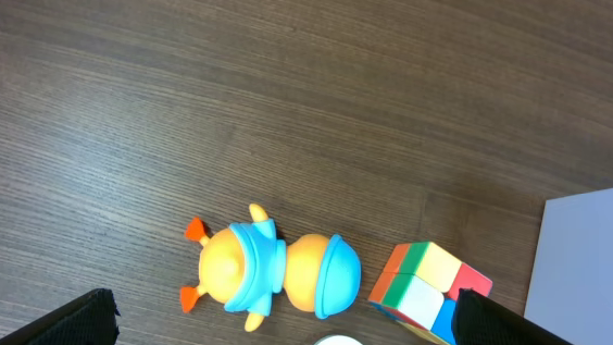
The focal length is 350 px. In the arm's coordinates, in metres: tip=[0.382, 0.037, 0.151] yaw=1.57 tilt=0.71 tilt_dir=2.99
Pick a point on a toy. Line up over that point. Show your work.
Toy: pixel (250, 267)
Where the gripper would land: (257, 285)
Offset right in the image ≈ -0.005 m
Offset up in the image ≈ 0.011 m
Image right, in the arm's axes = (cos(yaw), sin(yaw)) = (cos(1.57), sin(1.57)) = (0.001, 1.000)
Image up, in the arm's axes = (-sin(yaw), cos(yaw)) = (-1.000, 0.001)
Move = offset right × image right + offset up × image up = -0.005 × (0.001, 1.000) + 0.011 × (-1.000, 0.001) = (-0.011, -0.005) m
New position = tip + move = (0.382, 0.037) + (-0.011, -0.005) = (0.371, 0.032) m
Length of the move = √((-0.011)² + (-0.005)²) = 0.012 m
Lined up before the move (within 0.02 m)? 0.012 < 0.02, so yes
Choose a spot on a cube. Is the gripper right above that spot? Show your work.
Cube: pixel (471, 280)
Where the gripper would land: (257, 285)
Offset right in the image ≈ 0.135 m
Offset up in the image ≈ 0.004 m
Image right, in the arm's axes = (cos(yaw), sin(yaw)) = (cos(1.57), sin(1.57)) = (0.001, 1.000)
Image up, in the arm's axes = (-sin(yaw), cos(yaw)) = (-1.000, 0.001)
Move = offset right × image right + offset up × image up = 0.135 × (0.001, 1.000) + 0.004 × (-1.000, 0.001) = (-0.004, 0.135) m
New position = tip + move = (0.382, 0.037) + (-0.004, 0.135) = (0.378, 0.172) m
Length of the move = √((-0.004)² + 0.135²) = 0.135 m
Lined up (within 0.02 m)? 0.135 ≥ 0.02, so no
